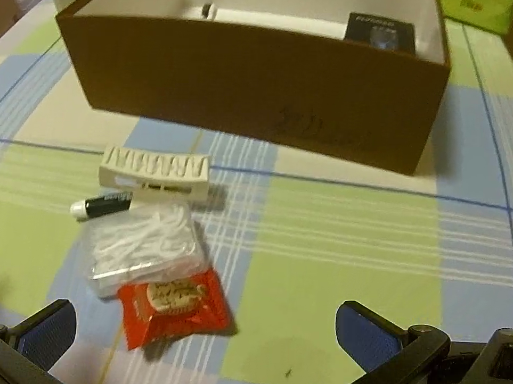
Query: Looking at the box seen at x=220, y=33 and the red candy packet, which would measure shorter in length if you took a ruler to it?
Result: red candy packet
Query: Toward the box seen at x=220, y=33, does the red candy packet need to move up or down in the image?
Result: up
